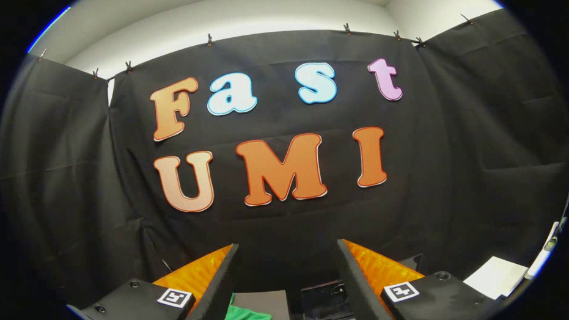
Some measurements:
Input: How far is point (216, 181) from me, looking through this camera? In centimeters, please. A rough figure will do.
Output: 91 cm
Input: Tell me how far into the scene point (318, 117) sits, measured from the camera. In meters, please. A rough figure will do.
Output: 0.92 m
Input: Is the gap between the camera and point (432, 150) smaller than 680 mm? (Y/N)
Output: N
